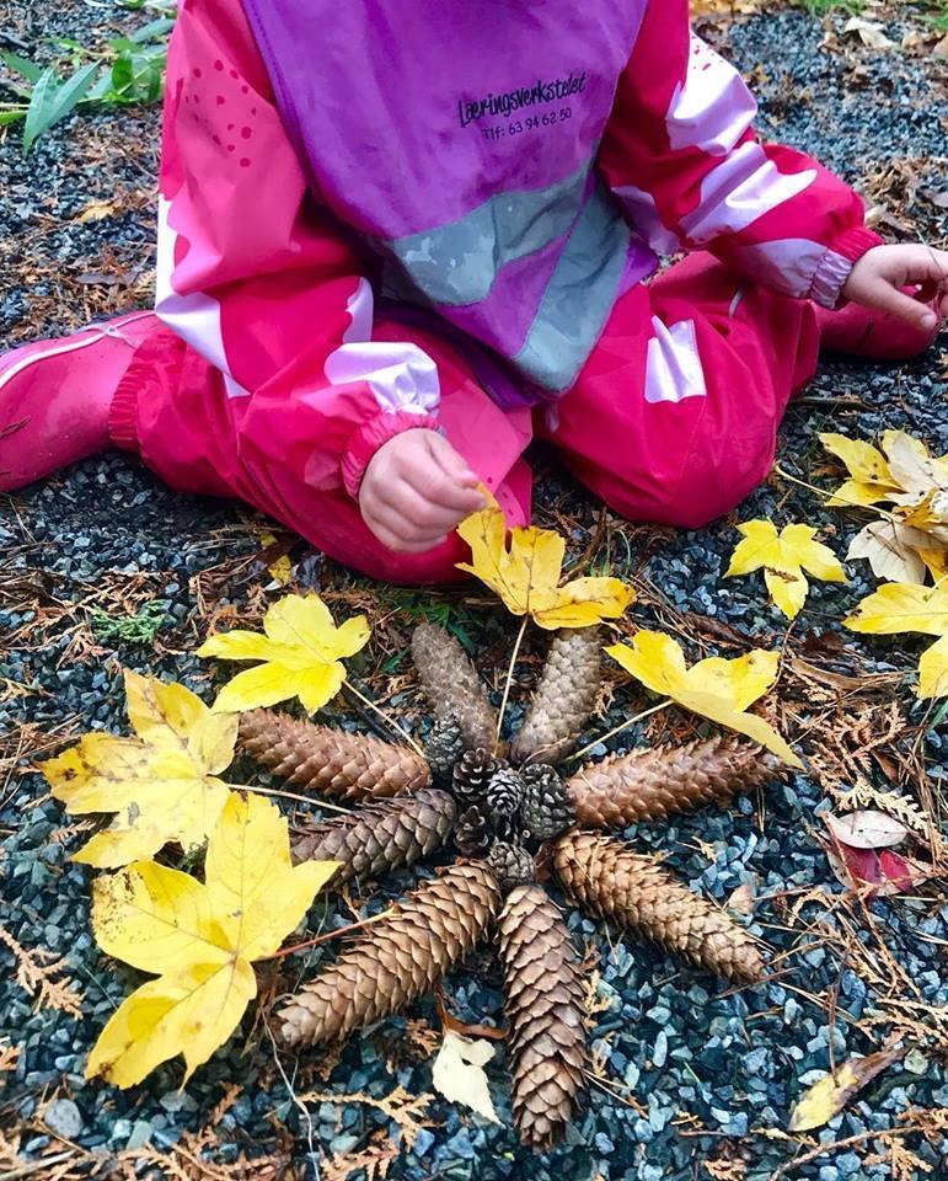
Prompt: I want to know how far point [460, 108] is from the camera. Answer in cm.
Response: 92.4 cm or so.

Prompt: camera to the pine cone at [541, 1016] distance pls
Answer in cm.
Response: Close to 74.3 cm.

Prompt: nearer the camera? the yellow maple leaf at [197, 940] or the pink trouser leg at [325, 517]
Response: The nearer one is the yellow maple leaf.

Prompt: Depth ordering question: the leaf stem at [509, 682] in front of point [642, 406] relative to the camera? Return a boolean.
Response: True

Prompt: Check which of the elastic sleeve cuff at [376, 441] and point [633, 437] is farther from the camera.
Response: The farther one is point [633, 437].

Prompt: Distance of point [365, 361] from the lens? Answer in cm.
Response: The camera is 90.6 cm from point [365, 361].

